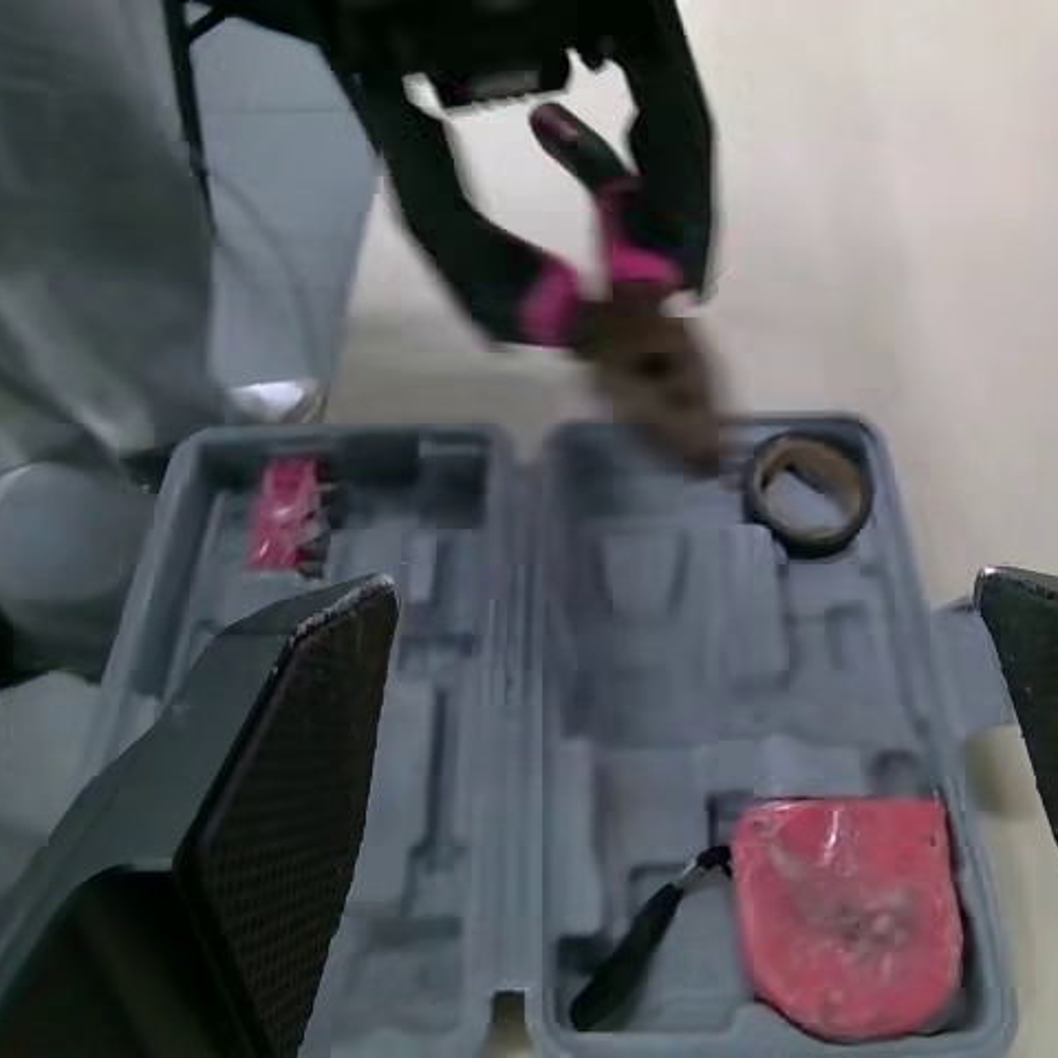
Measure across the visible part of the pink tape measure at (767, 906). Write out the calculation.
True size ≈ 4.9 cm
Edge pixels: (767, 803), (767, 1003)
Size in pixels = 1003 − 803 = 200 px
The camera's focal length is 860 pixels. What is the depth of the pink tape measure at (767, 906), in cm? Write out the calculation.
Depth = focal length × true size ÷ size in pixels = 860 × 4.9 ÷ 200 = 21.1 cm
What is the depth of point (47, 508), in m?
0.357
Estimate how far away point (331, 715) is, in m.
0.078
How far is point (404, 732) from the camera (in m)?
0.251
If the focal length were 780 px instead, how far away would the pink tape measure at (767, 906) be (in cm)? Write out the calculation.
Depth = focal length × true size ÷ size in pixels = 780 × 4.9 ÷ 200 = 19.1 cm
